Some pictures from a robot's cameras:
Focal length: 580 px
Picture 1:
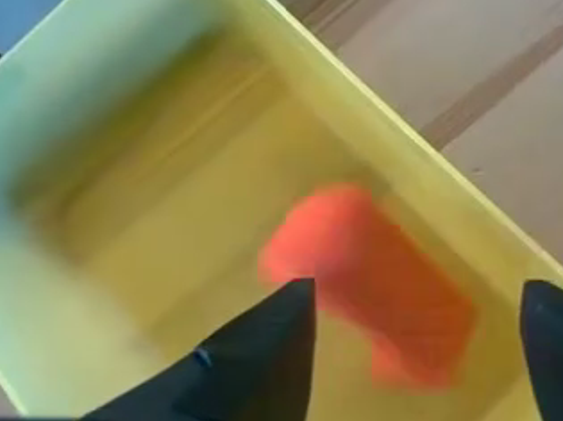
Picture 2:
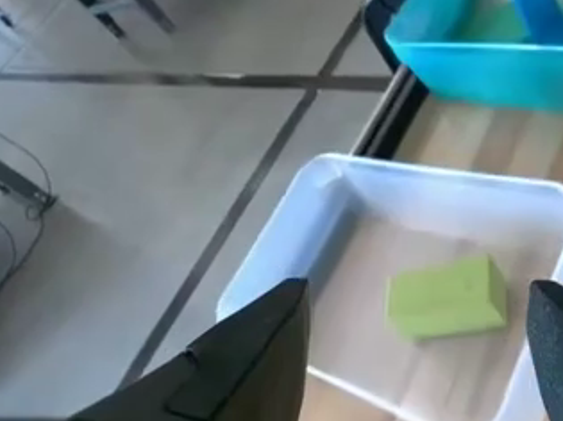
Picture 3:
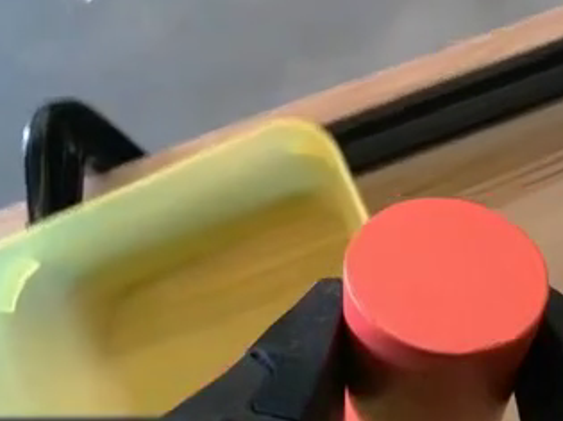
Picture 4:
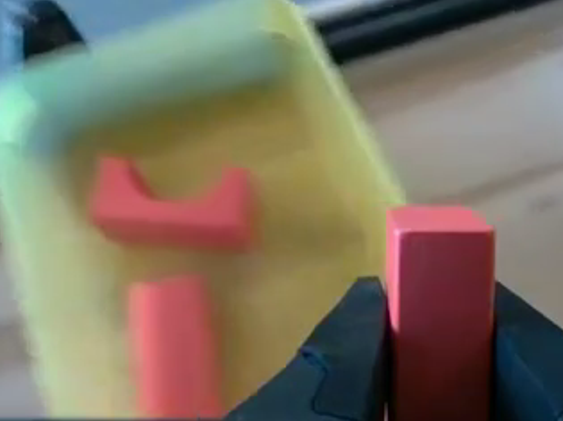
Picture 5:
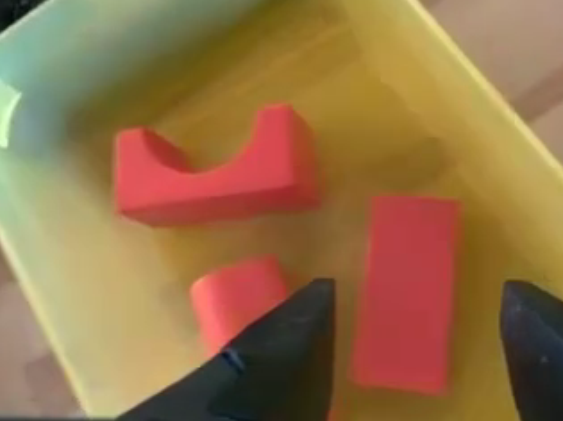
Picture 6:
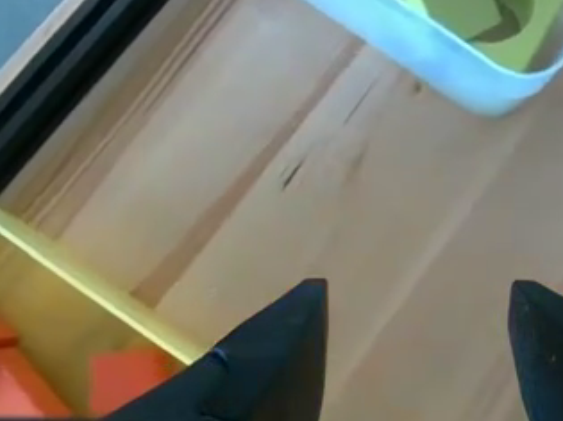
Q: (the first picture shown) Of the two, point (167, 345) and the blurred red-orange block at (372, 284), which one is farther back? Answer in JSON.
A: {"result": "point (167, 345)"}
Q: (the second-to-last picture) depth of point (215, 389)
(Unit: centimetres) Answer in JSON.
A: {"result_cm": 6.7}
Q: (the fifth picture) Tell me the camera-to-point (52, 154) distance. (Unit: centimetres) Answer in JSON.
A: {"result_cm": 22.7}
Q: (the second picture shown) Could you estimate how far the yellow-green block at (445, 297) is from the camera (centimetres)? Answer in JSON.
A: {"result_cm": 30.4}
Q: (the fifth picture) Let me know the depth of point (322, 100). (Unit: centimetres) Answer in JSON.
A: {"result_cm": 21.9}
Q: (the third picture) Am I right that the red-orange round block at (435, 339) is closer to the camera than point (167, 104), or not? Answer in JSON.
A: {"result": true}
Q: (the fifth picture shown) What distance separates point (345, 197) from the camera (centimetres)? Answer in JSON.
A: {"result_cm": 20.8}
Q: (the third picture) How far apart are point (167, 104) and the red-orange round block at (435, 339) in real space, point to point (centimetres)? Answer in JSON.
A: {"result_cm": 126.7}
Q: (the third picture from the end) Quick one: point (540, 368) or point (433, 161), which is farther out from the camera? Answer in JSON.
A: {"result": "point (433, 161)"}
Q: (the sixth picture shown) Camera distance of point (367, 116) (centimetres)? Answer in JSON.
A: {"result_cm": 27.4}
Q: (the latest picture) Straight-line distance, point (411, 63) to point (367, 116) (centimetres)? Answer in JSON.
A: {"result_cm": 3.3}
